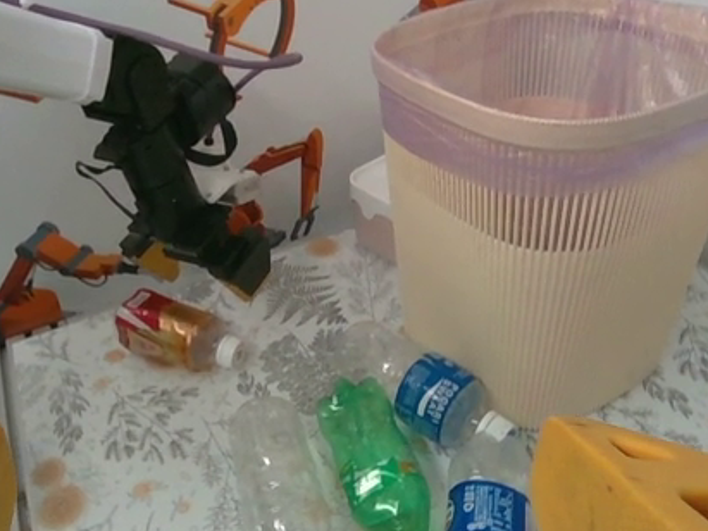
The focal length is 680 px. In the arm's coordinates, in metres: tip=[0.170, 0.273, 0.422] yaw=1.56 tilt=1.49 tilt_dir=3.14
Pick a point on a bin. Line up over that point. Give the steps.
Bin: at (564, 124)
Spot straight below the gripper: below the picture
Error right in the picture: about 0.164 m
Error up in the picture: about 0.302 m
Picture right, in the arm's axes = (cos(yaw), sin(yaw)) = (cos(1.56), sin(1.56)) = (0.011, 1.000)
Picture up, in the arm's axes = (-sin(yaw), cos(yaw)) = (-1.000, 0.011)
Move = error right * picture right + error up * picture up = 0.164 * (0.011, 1.000) + 0.302 * (-1.000, 0.011) = (-0.300, 0.167) m
Goal = tip + move = (0.170, 0.273) + (-0.300, 0.167) = (-0.130, 0.440) m
Length of the move = sqrt((-0.300)^2 + 0.167^2) = 0.343 m
Lined up to begin with (within 0.02 m)? 0.343 >= 0.02, so no
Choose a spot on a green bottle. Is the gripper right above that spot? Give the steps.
Green bottle: at (379, 473)
Spot straight below the gripper: below the picture
Error right in the picture: about 0.047 m
Error up in the picture: about 0.263 m
Picture right, in the arm's axes = (cos(yaw), sin(yaw)) = (cos(1.56), sin(1.56)) = (0.011, 1.000)
Picture up, in the arm's axes = (-sin(yaw), cos(yaw)) = (-1.000, 0.011)
Move = error right * picture right + error up * picture up = 0.047 * (0.011, 1.000) + 0.263 * (-1.000, 0.011) = (-0.262, 0.050) m
Goal = tip + move = (0.170, 0.273) + (-0.262, 0.050) = (-0.092, 0.323) m
Length of the move = sqrt((-0.262)^2 + 0.050^2) = 0.267 m
Lined up (within 0.02 m)? 0.267 >= 0.02, so no
